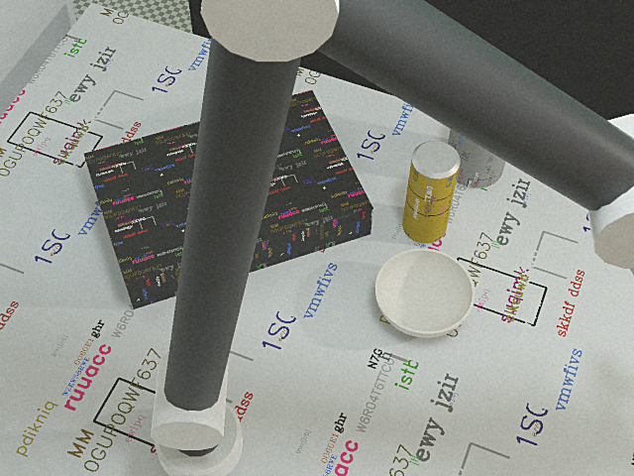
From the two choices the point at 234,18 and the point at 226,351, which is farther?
the point at 226,351

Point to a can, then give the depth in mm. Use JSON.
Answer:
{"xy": [430, 191], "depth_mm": 1081}

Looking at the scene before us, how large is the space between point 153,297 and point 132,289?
0.036 m

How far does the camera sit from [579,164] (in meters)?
0.572

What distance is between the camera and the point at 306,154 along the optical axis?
1.174 m

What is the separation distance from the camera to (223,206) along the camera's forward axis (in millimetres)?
632

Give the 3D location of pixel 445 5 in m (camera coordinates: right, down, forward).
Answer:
(0.198, -0.358, 1.517)

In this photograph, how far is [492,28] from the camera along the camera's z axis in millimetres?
1516

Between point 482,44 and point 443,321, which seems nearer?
point 482,44

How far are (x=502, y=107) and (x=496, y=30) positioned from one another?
1.019 meters

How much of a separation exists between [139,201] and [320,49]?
0.648 meters

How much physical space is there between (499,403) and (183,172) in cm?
44.7

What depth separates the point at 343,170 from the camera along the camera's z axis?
3.808 ft

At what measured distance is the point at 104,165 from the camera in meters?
1.161

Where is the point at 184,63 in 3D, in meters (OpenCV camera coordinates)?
(-0.179, -0.235, 1.332)

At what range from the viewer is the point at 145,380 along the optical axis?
106.5 cm

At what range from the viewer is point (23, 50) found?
4.442 ft

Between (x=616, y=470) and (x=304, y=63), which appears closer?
(x=616, y=470)
